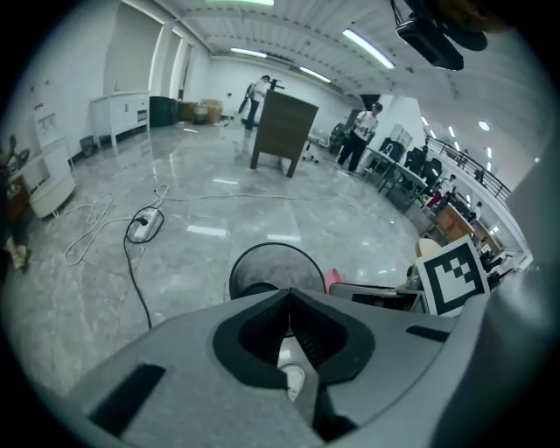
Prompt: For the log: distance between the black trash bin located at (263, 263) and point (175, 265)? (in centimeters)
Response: about 39 centimeters

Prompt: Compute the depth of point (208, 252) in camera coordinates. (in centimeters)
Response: about 54 centimeters

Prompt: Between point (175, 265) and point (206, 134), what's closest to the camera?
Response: point (175, 265)

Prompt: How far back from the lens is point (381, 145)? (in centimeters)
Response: about 285 centimeters

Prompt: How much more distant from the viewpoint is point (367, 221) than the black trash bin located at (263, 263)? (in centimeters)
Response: about 88 centimeters

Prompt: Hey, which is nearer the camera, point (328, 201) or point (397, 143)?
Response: point (328, 201)

